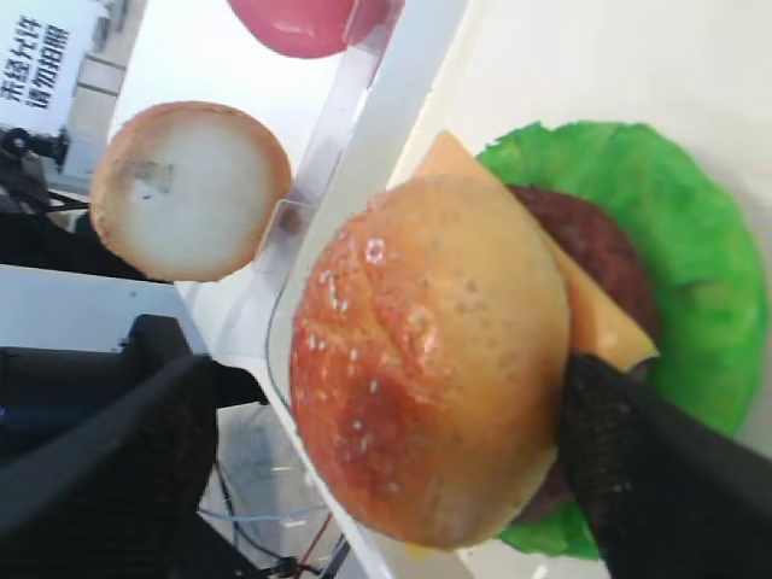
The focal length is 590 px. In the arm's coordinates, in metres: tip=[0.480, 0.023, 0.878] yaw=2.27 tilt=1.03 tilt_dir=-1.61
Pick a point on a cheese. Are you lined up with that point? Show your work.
Cheese: pixel (604, 332)
Spot straight below the gripper: (398, 392)
Offset right in the picture ≈ 0.029 m
Offset up in the picture ≈ 0.012 m
Picture right, in the arm's axes = (cos(yaw), sin(yaw)) = (cos(2.27), sin(2.27)) = (-0.644, 0.765)
Picture up, in the arm's axes = (-sin(yaw), cos(yaw)) = (-0.765, -0.644)
Move = offset right × picture right + offset up × picture up = 0.029 × (-0.644, 0.765) + 0.012 × (-0.765, -0.644) = (-0.028, 0.014) m
New position = tip + move = (0.480, 0.023) + (-0.028, 0.014) = (0.452, 0.037) m
Length of the move = √((-0.028)² + 0.014²) = 0.031 m
Lined up (within 0.02 m)? 0.031 ≥ 0.02, so no
